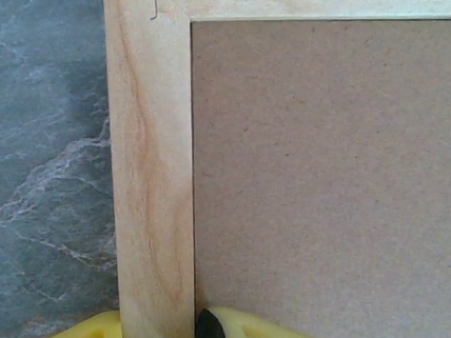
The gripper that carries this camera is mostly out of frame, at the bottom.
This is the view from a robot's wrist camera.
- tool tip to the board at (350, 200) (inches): 2
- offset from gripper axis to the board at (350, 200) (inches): right 1 / up 1
